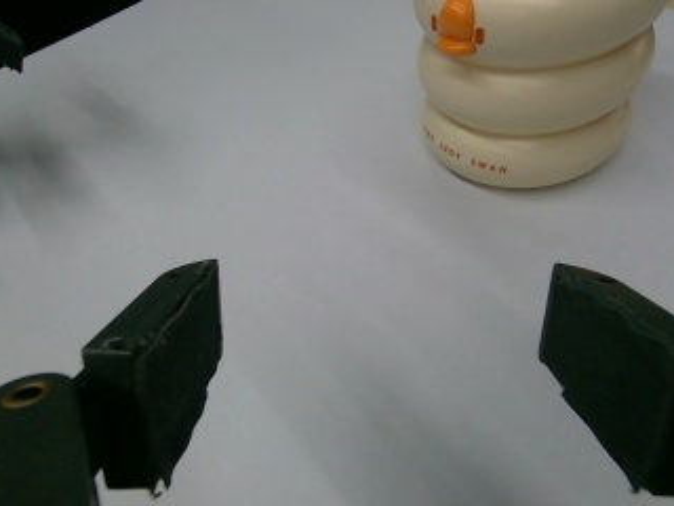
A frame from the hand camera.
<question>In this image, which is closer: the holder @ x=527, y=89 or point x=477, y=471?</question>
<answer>Point x=477, y=471</answer>
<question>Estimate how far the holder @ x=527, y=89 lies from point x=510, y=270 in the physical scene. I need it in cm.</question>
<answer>7.5 centimetres</answer>
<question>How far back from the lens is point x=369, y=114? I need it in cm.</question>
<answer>29.5 centimetres</answer>
